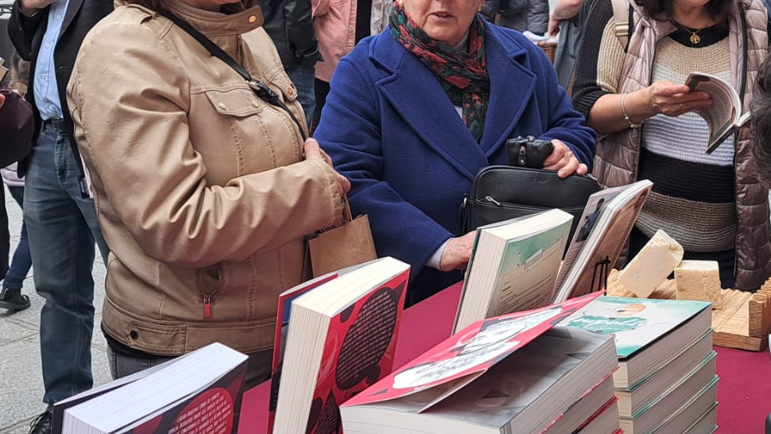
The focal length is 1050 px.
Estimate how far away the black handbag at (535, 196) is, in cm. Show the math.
Edge pixels: (462, 204), (599, 187)
Physical size ≈ 29.5 cm
Size in pixels = √((599 − 462)² + (204 − 187)²) = 138 px
Depth = focal length × physical size / size in pixels = 1050 × 29.5 / 138 = 224.5 cm
